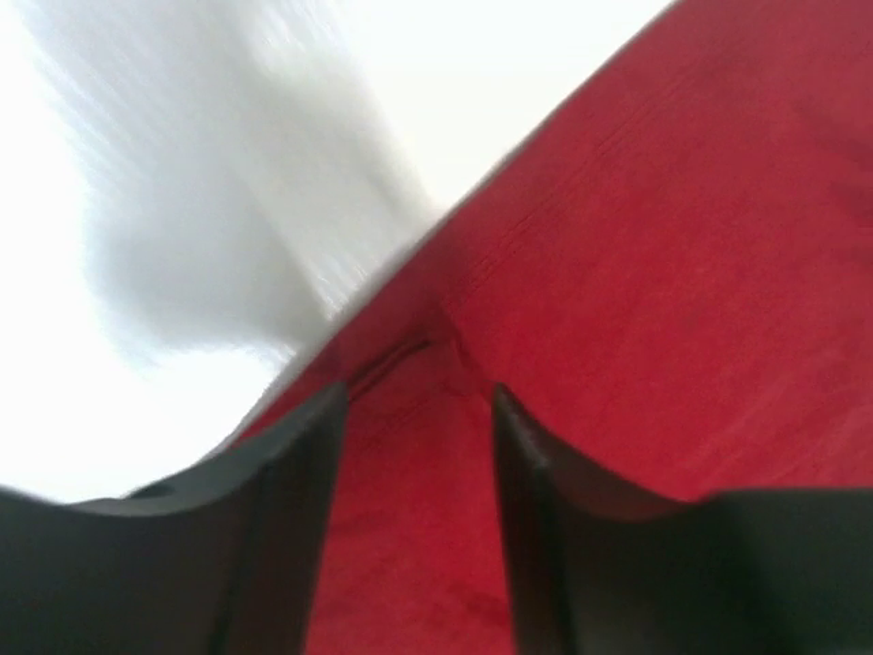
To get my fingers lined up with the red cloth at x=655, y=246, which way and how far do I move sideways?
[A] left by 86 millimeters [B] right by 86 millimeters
B
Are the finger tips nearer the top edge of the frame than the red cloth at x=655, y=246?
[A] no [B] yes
A
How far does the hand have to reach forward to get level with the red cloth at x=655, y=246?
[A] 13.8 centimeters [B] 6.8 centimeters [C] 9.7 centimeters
B
